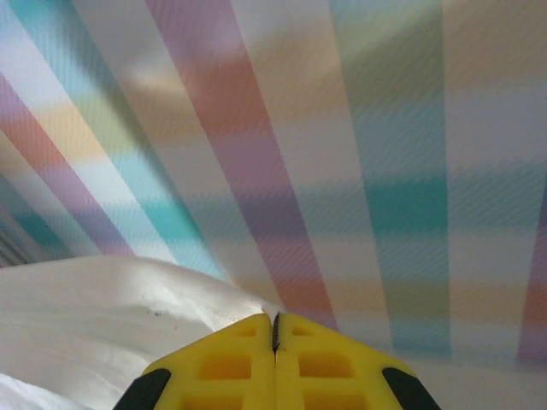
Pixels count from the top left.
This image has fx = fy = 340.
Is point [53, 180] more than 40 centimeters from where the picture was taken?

yes

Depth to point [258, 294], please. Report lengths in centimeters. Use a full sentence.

The camera sees point [258, 294] at a depth of 59.2 centimeters.

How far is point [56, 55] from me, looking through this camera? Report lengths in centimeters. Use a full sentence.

Point [56, 55] lies at roughly 40.3 centimeters from the camera.

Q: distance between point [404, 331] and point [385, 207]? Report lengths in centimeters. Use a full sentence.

The real-world distance between point [404, 331] and point [385, 207] is approximately 25.3 centimeters.

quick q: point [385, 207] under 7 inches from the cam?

no

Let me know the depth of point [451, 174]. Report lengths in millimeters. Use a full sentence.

From where the picture was taken, point [451, 174] is about 354 millimeters away.

